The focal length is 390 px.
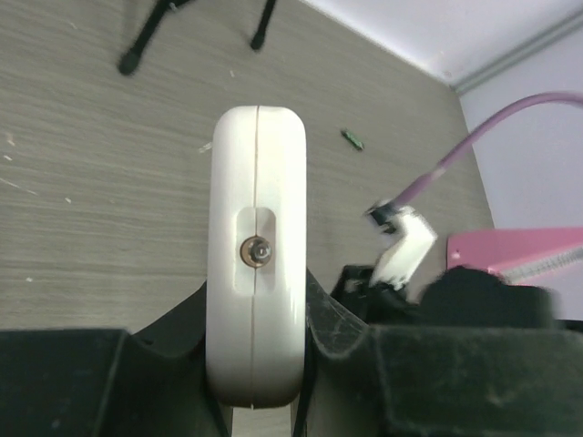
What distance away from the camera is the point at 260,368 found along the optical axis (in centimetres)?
7.0

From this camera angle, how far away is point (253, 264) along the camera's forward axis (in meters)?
0.071

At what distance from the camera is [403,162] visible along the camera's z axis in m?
0.694

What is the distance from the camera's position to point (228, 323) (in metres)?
0.071

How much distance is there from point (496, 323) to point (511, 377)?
0.195m

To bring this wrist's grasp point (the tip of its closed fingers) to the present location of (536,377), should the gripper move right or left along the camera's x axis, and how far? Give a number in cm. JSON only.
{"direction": "right", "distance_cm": 3.2}

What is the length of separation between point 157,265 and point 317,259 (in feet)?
0.671

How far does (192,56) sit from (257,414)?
0.402m

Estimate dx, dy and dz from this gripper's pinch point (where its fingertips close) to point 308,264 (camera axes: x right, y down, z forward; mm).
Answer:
(32, 37, 329)

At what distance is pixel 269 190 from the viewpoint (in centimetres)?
7.0

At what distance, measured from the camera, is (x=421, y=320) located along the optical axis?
22.2 cm

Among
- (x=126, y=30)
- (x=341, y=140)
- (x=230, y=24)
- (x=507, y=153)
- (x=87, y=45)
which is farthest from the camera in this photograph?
(x=507, y=153)

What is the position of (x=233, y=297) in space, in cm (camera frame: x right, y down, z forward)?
(-1.1, 1.4, 7.1)

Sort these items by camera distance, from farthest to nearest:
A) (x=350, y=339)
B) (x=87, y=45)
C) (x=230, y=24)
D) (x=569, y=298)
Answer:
(x=569, y=298), (x=230, y=24), (x=87, y=45), (x=350, y=339)

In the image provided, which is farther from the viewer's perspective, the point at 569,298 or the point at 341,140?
the point at 569,298

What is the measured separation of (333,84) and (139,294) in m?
0.457

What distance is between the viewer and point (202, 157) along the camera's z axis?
0.428 metres

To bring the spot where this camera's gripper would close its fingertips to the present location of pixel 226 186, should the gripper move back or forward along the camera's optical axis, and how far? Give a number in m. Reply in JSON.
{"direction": "back", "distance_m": 0.077}

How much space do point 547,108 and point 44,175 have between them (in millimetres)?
909

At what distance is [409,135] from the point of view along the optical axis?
2.427 ft

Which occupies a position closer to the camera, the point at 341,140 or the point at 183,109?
the point at 183,109

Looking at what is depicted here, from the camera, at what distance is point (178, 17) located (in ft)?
1.545

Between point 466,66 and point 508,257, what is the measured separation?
0.520 meters

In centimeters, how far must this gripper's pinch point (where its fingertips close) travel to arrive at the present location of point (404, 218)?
19.5

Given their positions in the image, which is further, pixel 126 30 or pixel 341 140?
pixel 341 140

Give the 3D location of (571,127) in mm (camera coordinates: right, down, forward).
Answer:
(542, -176, 790)

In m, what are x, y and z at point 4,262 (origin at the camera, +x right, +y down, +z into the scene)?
(-0.217, 0.033, 0.281)
